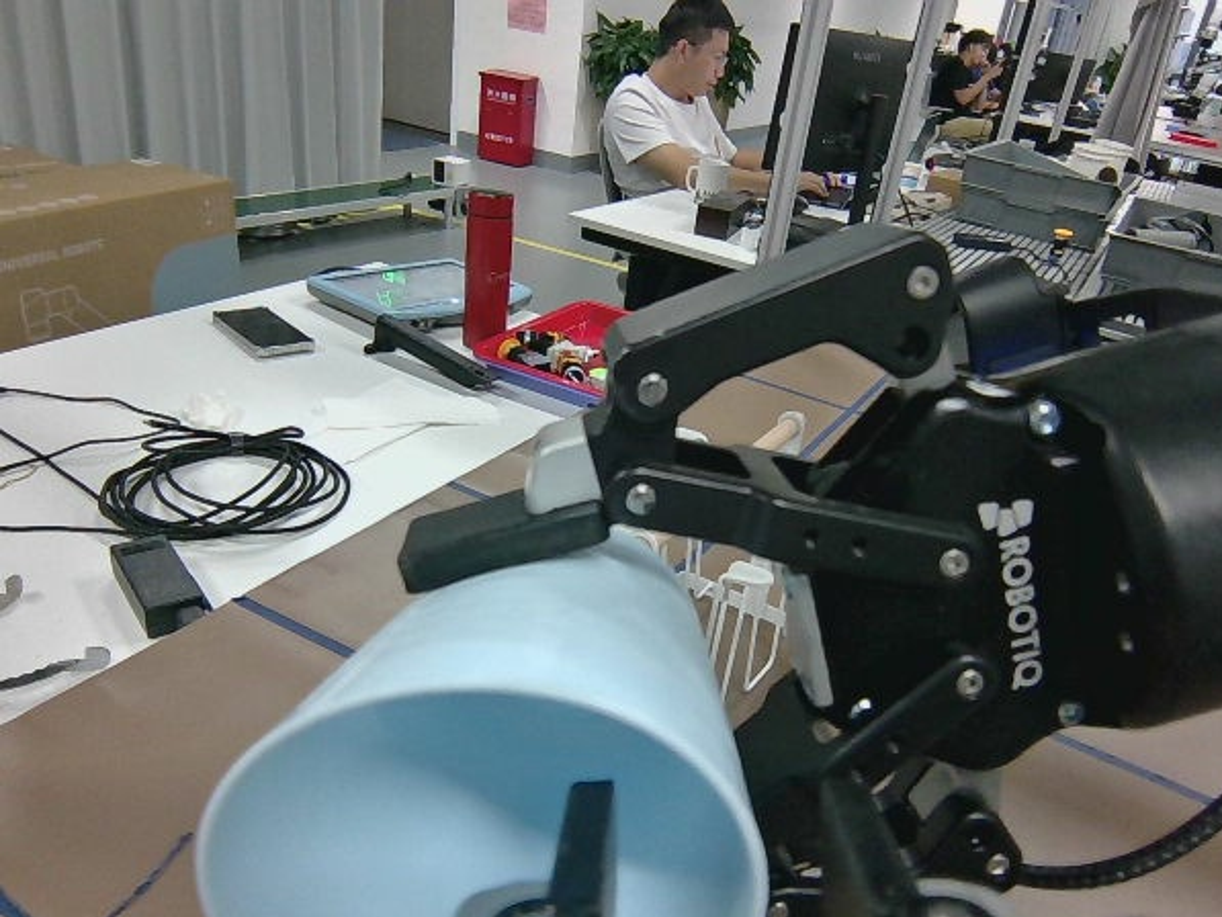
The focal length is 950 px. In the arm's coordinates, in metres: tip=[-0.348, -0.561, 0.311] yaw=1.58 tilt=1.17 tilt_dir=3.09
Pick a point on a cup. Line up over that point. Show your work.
Cup: at (482, 789)
Where the gripper would land: (733, 835)
Error right in the picture ≈ -0.045 m
Error up in the picture ≈ 0.017 m
Picture right, in the arm's axes = (cos(yaw), sin(yaw)) = (cos(1.58), sin(1.58)) = (-0.009, 1.000)
Picture up, in the arm's axes = (-sin(yaw), cos(yaw)) = (-1.000, -0.009)
Move = error right * picture right + error up * picture up = -0.045 * (-0.009, 1.000) + 0.017 * (-1.000, -0.009) = (-0.017, -0.045) m
New position = tip + move = (-0.348, -0.561) + (-0.017, -0.045) = (-0.365, -0.606) m
Length of the move = sqrt((-0.017)^2 + (-0.045)^2) = 0.048 m
Lined up before moving (within 0.02 m)? 0.048 >= 0.02, so no
